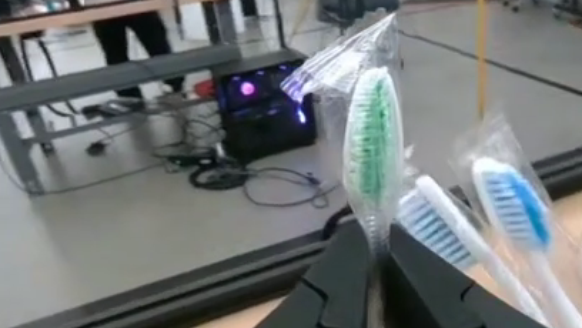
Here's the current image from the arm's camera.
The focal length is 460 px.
The z-distance from the camera to the green toothbrush at <370, 134> is 0.10 m.
Measured in 3D, the distance from the surface at <216, 268> to the green toothbrush at <370, 134> is 1.68 m.
The surface at <514, 287> lies at roughly 0.13 m from the camera.
The z-distance from the camera to the surface at <268, 110> is 2.41 m.
The estimated depth of the surface at <545, 66> from the camera is 3.09 m.
For the surface at <243, 320> versus the surface at <548, 10>, the deeper object is the surface at <548, 10>.
Of the surface at <194, 94> and the surface at <216, 268>, the shallower in depth is the surface at <216, 268>.
